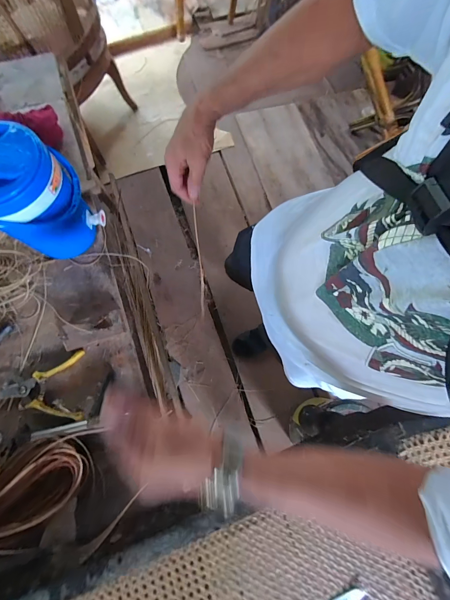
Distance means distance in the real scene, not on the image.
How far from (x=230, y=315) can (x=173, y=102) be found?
4.114ft

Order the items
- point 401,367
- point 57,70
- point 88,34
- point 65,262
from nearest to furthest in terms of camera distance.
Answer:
point 401,367 < point 65,262 < point 57,70 < point 88,34

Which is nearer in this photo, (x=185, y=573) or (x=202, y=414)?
(x=185, y=573)

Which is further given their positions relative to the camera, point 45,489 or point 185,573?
point 45,489

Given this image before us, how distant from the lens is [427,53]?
246 mm

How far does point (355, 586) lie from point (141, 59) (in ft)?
7.420

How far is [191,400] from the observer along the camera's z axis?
1208mm

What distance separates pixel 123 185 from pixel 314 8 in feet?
4.233

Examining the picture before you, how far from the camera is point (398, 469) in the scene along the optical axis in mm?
325

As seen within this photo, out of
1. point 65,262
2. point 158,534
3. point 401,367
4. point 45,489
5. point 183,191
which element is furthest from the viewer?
point 65,262

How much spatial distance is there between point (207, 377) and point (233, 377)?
0.392 ft

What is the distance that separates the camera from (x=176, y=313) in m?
1.288

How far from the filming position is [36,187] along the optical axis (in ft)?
1.414

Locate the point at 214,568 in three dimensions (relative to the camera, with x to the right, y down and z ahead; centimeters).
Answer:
(-1.9, 41.9, 47.5)

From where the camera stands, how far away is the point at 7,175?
406 millimetres

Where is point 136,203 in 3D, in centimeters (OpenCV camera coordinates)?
(-45.4, -50.2, 134.0)

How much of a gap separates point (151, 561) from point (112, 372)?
319 millimetres

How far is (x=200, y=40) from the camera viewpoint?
150.5 centimetres

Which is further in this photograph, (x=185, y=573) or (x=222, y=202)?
(x=222, y=202)

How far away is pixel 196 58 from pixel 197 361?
169.8 cm

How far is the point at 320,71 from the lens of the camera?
334 mm

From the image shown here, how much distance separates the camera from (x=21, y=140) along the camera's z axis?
41.8 cm

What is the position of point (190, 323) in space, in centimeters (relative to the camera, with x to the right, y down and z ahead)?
(-16.3, 9.8, 127.8)
